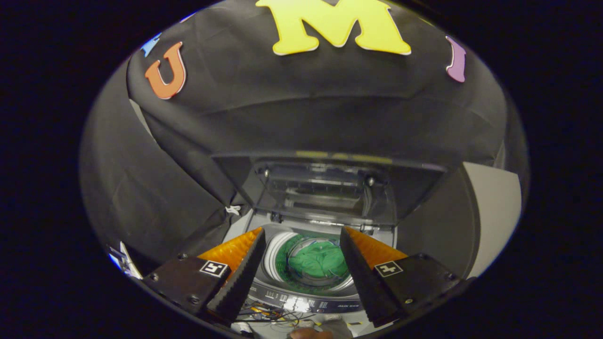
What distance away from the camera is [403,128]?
1.461 feet

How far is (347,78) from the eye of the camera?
32.9cm

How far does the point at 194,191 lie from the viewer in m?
0.797

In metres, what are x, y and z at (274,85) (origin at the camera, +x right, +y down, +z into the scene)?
(-0.092, -0.292, 0.374)

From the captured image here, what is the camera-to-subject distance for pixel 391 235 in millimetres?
277

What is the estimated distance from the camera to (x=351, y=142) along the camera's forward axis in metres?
0.552

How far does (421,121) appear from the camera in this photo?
1.296 ft

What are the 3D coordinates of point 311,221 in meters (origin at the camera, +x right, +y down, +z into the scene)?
(0.012, 0.136, 0.337)

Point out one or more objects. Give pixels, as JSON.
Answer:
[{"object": "top-loading washing machine", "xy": [311, 301]}, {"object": "pale wall panel", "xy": [489, 212]}]

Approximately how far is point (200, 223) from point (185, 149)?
25.19 inches

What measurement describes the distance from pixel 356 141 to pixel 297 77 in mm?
335

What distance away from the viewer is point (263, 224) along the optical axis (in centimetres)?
34.6

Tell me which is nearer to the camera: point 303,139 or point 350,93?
point 350,93

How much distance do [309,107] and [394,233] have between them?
46.9 centimetres

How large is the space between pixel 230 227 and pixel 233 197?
0.296 m

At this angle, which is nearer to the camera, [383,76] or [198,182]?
[383,76]

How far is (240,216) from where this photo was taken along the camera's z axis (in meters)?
1.149

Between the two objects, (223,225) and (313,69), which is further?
(223,225)
